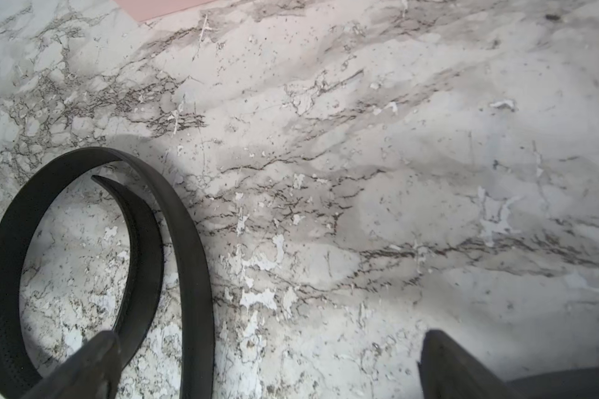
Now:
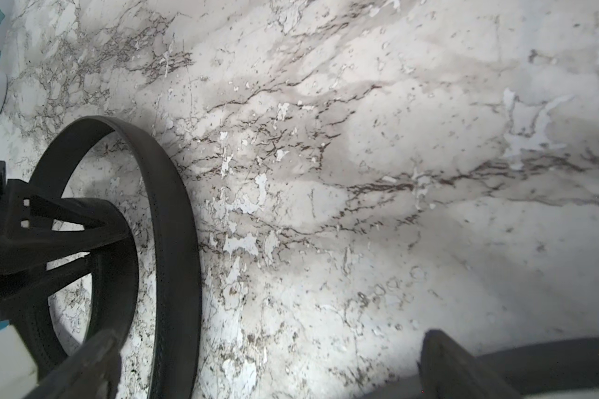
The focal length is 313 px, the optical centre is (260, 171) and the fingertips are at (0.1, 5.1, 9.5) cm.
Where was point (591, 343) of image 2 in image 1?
[550, 378]
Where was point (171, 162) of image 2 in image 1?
[183, 217]
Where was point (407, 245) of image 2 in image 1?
[412, 302]
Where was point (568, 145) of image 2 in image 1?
[522, 231]
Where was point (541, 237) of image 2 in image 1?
[510, 298]
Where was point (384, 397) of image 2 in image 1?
out of view
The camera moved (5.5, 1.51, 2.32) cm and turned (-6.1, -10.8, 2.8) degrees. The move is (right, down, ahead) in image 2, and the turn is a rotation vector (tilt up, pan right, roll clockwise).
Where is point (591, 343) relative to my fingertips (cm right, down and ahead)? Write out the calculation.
Same point in image 1: (550, 378)
Lens distortion: small
Without the rotation = (550, 378) rotated by (6.1, 10.8, -2.8) degrees = (668, 355)
Parallax in x = 668 - 591 = 77 px
Pixels from centre = 668 - 260 = 408 px
Depth = (focal length × move right - pixels from centre × move ahead) / parallax = (313 × 5.5 - 408 × 2.32) / 77 = (1721.5 - 946.56) / 77 = 774.94 / 77 = 10.1 cm
Right of the camera ≈ 10.7 cm
Down from the camera ≈ 5.3 cm
From the fingertips = (right, down, depth) - fingertips = (10.7, 5.3, 10.1) - (0.1, 5.1, 9.5) = (10.6, 0.2, 0.6) cm
If I closed now, would that point be between the fingertips? no
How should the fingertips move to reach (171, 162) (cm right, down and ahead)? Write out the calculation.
Same point in image 1: (183, 217)
Lens distortion: small
Without the rotation = (183, 217) rotated by (6.1, 10.8, -2.8) degrees = (245, 185)
Parallax in x = 245 - 171 = 74 px
Pixels from centre = 245 - 260 = -15 px
Depth = (focal length × move right - pixels from centre × move ahead) / parallax = (313 × 5.5 - (-15) × 2.32) / 74 = (1721.5 - (-34.8)) / 74 = 1756.3 / 74 = 23.7 cm
Right of the camera = (x - centre x) × depth / focal length = (171 - 260) × 23.7 / 313 = -6.7 cm
Down from the camera = (y - centre y) × depth / focal length = (162 - 171) × 23.7 / 313 = -0.7 cm
From the fingertips = (right, down, depth) - fingertips = (-6.7, -0.7, 23.7) - (0.1, 5.1, 9.5) = (-6.8, -5.8, 14.2) cm
If I closed now, would that point be between the fingertips? no
